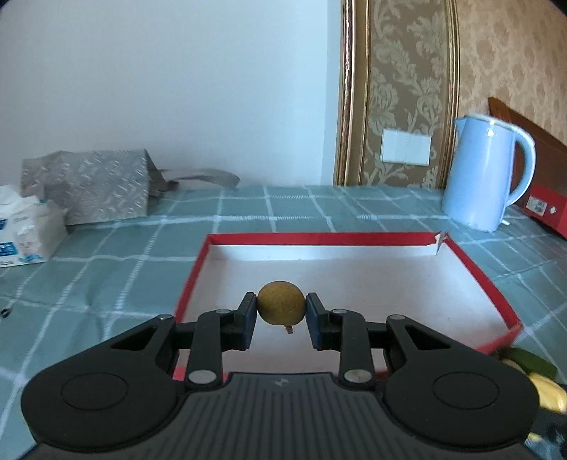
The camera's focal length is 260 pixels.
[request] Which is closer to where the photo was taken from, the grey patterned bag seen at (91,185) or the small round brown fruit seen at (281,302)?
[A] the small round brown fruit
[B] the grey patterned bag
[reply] [A] the small round brown fruit
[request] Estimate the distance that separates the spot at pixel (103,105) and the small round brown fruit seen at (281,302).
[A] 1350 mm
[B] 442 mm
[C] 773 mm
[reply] [C] 773 mm
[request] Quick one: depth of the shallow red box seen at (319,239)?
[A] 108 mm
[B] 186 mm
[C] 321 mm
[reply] [C] 321 mm
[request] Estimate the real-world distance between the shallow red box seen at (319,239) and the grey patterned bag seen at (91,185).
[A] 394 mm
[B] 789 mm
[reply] [A] 394 mm
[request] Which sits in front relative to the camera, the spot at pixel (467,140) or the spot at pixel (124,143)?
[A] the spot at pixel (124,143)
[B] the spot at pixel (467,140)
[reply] [B] the spot at pixel (467,140)
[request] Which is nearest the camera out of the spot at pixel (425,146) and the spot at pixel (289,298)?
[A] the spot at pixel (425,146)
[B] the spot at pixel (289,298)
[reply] [B] the spot at pixel (289,298)
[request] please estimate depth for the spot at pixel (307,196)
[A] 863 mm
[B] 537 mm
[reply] [B] 537 mm
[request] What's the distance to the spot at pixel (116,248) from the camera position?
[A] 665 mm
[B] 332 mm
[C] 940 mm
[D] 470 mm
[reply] [B] 332 mm
